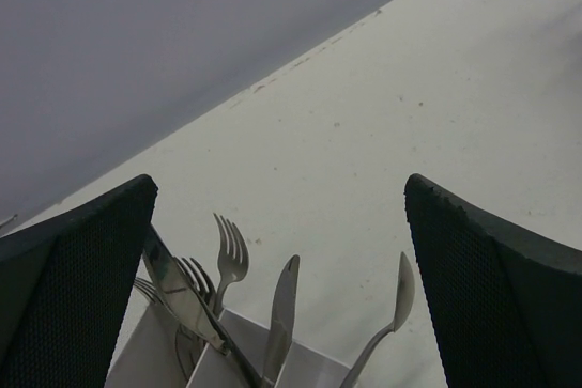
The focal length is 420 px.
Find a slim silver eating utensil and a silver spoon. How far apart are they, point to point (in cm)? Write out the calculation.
Slim silver eating utensil: at (178, 294), depth ≈ 27.5 cm
Silver spoon: at (406, 278), depth ≈ 27.4 cm
Gap in the image plane ≈ 15.1 cm
Depth gap = 27.5 − 27.4 = 0.1 cm
Total distance = √(gap in the image plane² + depth gap²) = √(15.1² + 0.1²) = 15.1 cm
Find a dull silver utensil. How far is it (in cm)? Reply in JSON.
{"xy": [232, 259], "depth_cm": 29.5}
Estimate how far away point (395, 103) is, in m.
0.537
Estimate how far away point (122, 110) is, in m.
0.606
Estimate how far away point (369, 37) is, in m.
0.635
